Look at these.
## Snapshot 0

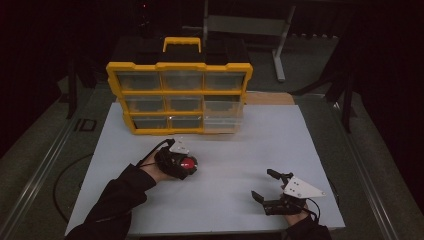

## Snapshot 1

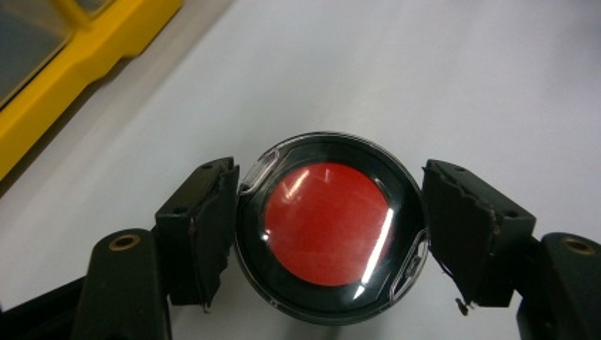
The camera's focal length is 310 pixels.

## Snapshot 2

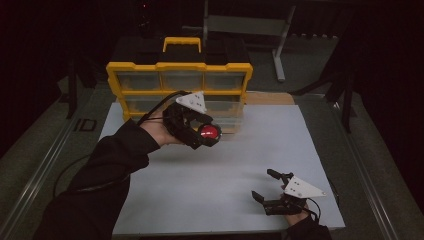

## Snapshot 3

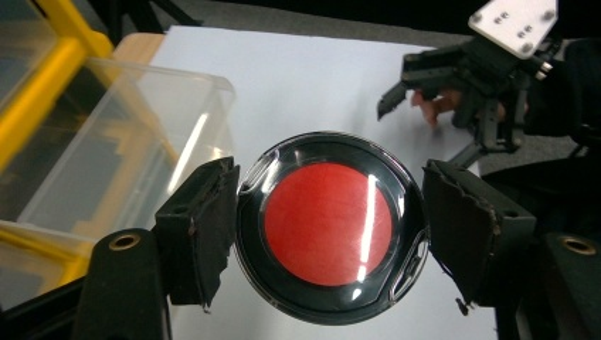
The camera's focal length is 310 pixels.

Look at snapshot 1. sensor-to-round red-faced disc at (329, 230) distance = 84 mm
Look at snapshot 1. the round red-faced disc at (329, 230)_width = 32 mm
